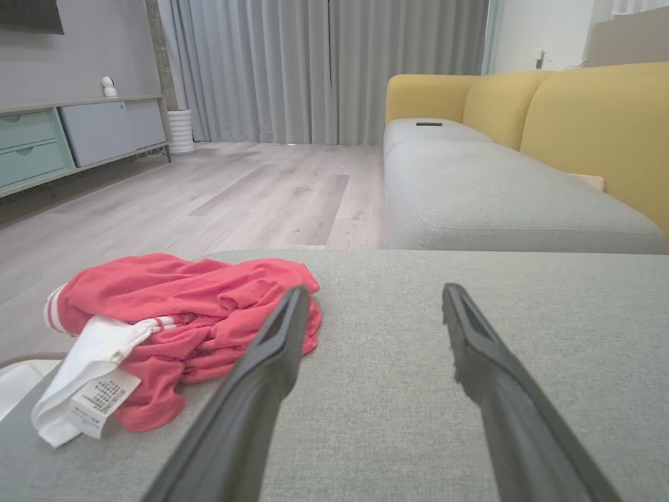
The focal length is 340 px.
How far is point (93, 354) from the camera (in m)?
0.23
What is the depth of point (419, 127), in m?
1.97
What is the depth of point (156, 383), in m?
0.24
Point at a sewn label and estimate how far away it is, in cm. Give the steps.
Position in the image: (105, 391)
Edge pixels: (84, 386), (115, 408)
Apparent size = sqrt((115 - 84)^2 + (408 - 386)^2) = 38 px
Physical size ≈ 2.5 cm
Depth = focal length * physical size / apparent size = 340 * 2.5 / 38 = 22.4 cm
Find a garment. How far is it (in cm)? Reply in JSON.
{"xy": [217, 297], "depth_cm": 29.7}
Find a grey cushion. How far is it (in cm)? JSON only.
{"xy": [663, 342], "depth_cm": 29.6}
